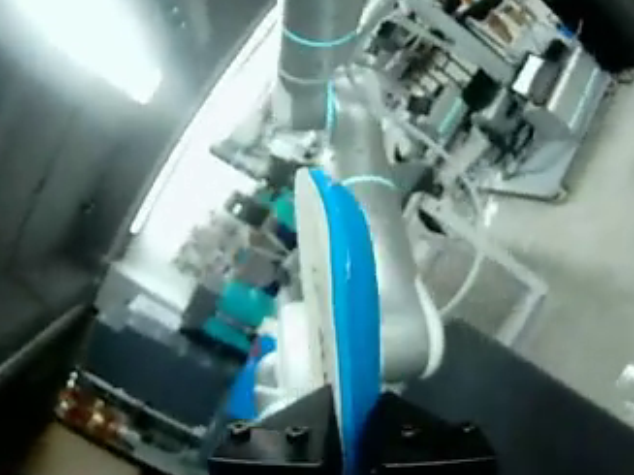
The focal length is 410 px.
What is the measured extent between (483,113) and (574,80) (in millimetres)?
654

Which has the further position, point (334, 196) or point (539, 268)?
point (539, 268)

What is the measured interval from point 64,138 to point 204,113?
5.869ft

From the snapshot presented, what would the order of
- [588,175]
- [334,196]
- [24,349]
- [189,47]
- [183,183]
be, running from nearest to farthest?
[334,196] < [588,175] < [24,349] < [189,47] < [183,183]

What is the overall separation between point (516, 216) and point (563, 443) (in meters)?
1.727

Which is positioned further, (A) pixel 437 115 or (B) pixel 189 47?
(B) pixel 189 47

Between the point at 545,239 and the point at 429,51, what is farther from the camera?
the point at 429,51

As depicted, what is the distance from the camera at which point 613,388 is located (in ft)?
3.043

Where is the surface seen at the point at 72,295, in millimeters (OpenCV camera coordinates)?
(-3195, 735, 4622)

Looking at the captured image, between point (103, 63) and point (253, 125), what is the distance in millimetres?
1627

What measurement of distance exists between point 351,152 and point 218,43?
468.4 cm

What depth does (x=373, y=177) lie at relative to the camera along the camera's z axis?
465 mm

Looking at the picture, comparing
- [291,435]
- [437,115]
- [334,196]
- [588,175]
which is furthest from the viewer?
[437,115]

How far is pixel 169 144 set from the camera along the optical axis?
468.8cm

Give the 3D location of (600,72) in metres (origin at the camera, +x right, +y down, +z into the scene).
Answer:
(1.363, -0.822, 1.534)

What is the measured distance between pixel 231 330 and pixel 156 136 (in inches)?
137.64

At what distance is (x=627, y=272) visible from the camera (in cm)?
109.7

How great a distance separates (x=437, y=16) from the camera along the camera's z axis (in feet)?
5.740

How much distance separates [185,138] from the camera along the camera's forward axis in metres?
4.705

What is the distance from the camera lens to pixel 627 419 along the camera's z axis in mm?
822

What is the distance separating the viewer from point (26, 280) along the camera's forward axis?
3.821 meters

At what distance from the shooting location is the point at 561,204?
1604mm

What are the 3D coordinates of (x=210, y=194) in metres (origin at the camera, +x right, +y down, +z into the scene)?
(-1.325, -0.527, 4.957)
